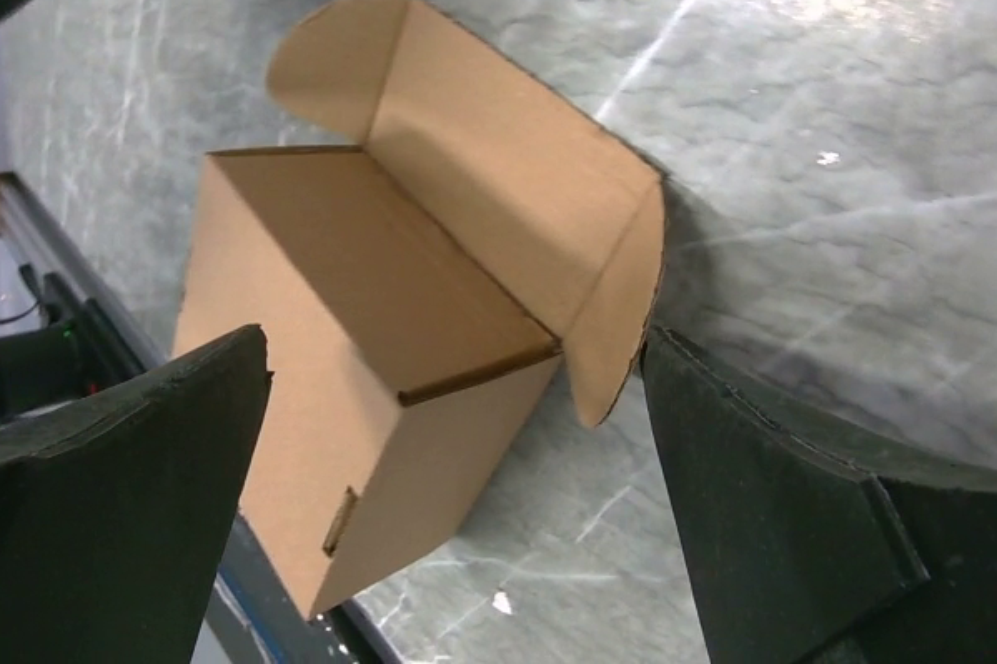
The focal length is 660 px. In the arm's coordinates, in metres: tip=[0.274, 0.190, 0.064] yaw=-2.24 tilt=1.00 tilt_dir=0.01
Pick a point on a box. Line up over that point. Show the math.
Box: pixel (421, 265)
Going straight down, the gripper lands at: (579, 308)
Error right in the picture ≈ -0.042 m
Error up in the picture ≈ 0.010 m
Picture right, in the arm's axes = (cos(yaw), sin(yaw)) = (cos(-2.24), sin(-2.24)) = (-0.620, -0.784)
Picture up, in the arm's axes = (-sin(yaw), cos(yaw)) = (0.784, -0.620)
Move = error right · picture right + error up · picture up = -0.042 · (-0.620, -0.784) + 0.010 · (0.784, -0.620) = (0.034, 0.027) m
Target = tip + move = (0.274, 0.190) + (0.034, 0.027) = (0.308, 0.217) m
Distance to move = √(0.034² + 0.027²) = 0.043 m
Lined up to begin with (within 0.02 m)? 0.043 ≥ 0.02, so no
